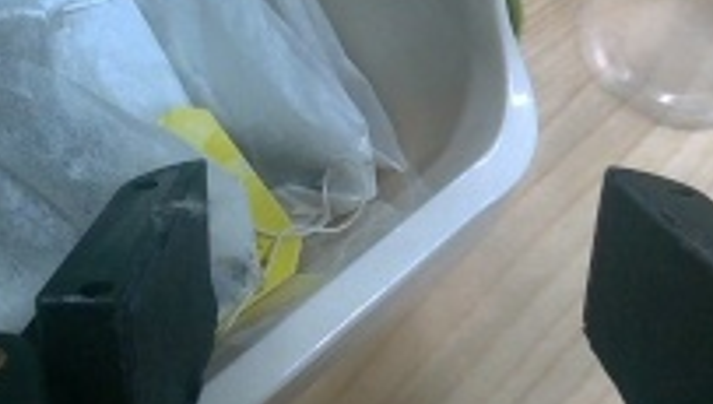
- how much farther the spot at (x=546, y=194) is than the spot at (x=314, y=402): 2.5 centimeters
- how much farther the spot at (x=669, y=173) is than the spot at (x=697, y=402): 10.4 centimeters
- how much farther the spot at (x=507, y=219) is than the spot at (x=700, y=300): 9.8 centimeters
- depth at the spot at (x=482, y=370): 15.8 centimeters
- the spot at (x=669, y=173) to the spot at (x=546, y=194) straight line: 3.0 centimeters
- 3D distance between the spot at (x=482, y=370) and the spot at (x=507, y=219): 3.6 centimeters
